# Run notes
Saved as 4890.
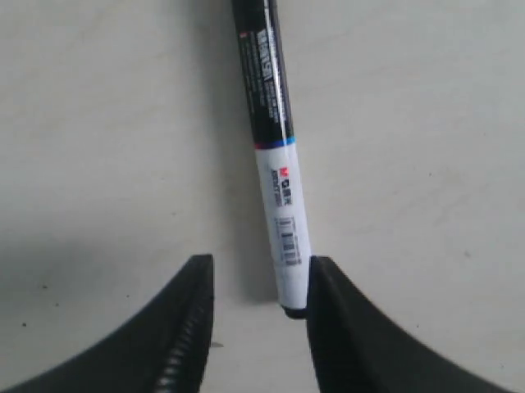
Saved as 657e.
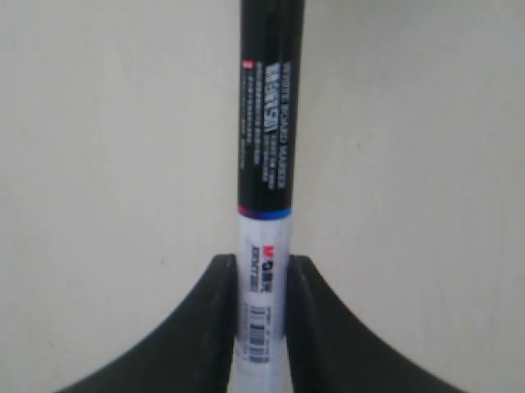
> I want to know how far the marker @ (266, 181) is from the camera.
94 mm
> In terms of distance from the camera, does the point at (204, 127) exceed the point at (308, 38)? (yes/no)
Yes
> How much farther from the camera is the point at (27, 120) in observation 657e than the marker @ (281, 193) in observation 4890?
33 mm
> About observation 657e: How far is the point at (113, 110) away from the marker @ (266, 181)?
96 mm
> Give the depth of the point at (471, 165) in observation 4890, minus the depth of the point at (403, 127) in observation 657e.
27 mm
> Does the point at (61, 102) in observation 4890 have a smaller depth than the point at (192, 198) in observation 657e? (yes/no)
Yes
